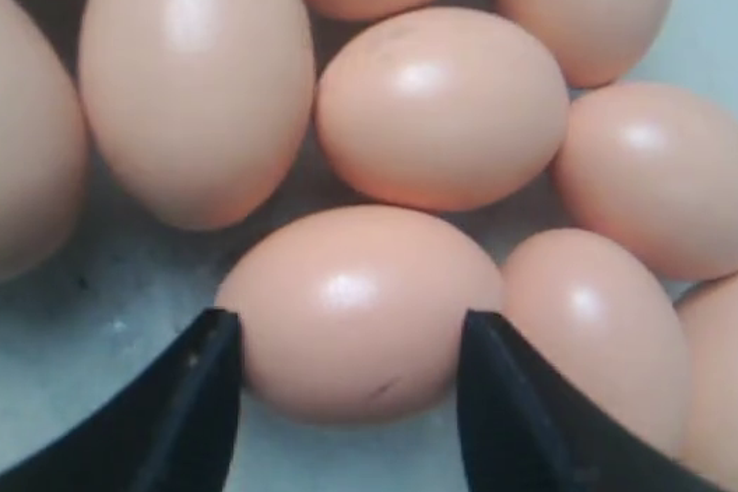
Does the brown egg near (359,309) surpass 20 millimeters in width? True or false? true
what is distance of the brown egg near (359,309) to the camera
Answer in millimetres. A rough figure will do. 112 millimeters or so.
